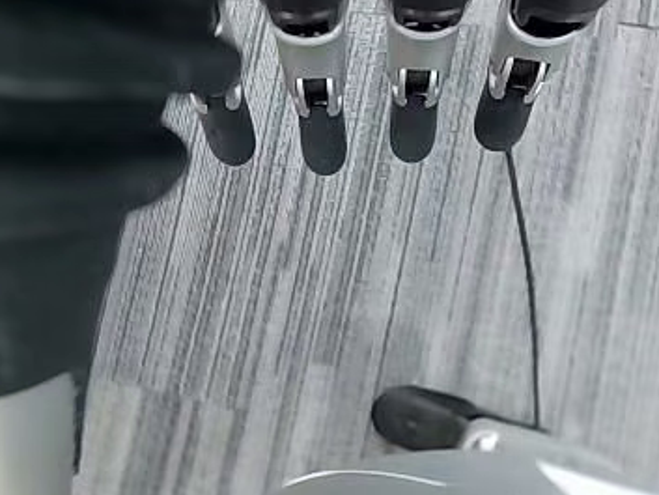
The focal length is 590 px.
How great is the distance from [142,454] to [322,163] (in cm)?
52.4

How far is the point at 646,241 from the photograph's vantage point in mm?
599

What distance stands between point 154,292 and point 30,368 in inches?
23.90

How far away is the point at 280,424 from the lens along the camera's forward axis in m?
0.602

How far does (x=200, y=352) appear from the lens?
62.6cm

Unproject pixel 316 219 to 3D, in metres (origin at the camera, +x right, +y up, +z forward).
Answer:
(-0.015, 0.030, 0.641)

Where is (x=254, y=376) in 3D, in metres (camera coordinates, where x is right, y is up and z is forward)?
(-0.080, -0.137, 0.615)

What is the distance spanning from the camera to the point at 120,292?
64.9 cm

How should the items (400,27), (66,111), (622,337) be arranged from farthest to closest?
(622,337) > (400,27) > (66,111)

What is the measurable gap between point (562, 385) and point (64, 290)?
23.38 inches

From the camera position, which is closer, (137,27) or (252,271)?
(137,27)

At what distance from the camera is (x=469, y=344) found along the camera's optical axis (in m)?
0.598

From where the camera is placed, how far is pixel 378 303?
61.6 centimetres

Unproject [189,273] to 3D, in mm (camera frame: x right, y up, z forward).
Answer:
(-156, -29, 644)

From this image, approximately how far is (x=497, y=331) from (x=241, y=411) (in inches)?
10.87

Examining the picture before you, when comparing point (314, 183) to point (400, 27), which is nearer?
point (400, 27)

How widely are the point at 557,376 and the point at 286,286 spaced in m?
0.285

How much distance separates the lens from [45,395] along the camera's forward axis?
6.5cm

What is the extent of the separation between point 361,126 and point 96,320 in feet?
1.980

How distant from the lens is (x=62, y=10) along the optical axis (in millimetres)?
48

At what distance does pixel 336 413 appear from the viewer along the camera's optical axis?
599 mm

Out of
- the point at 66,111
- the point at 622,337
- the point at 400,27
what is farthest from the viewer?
the point at 622,337

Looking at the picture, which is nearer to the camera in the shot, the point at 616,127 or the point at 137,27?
the point at 137,27
